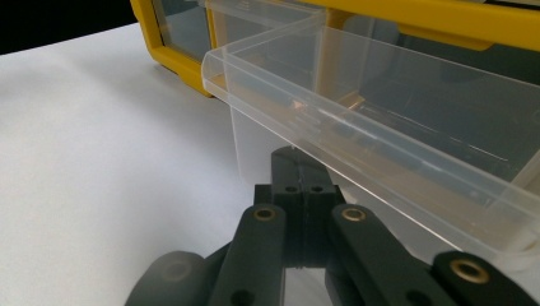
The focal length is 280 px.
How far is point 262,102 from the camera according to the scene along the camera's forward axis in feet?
0.307

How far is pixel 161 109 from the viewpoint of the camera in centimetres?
27.9

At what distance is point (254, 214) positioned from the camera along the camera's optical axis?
73 mm

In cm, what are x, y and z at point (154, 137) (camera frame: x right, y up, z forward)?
(-10.2, 1.4, 24.5)

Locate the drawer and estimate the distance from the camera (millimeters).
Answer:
(357,128), 72 millimeters

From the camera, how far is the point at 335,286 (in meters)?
0.068

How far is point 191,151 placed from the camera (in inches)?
9.03

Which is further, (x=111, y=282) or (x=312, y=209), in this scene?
(x=111, y=282)

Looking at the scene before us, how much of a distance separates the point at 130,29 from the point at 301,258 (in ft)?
1.690

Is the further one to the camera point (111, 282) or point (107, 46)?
point (107, 46)

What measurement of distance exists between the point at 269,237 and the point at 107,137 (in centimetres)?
23.4

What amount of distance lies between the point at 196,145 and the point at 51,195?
0.107 m

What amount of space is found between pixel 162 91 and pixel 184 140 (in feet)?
0.322

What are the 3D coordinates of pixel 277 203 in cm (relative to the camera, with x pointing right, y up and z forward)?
(0.2, -1.5, 8.2)

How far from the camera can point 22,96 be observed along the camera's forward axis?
0.984 ft

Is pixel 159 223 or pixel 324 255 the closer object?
pixel 324 255

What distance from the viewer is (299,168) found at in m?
0.093

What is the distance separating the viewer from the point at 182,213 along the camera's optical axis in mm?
183
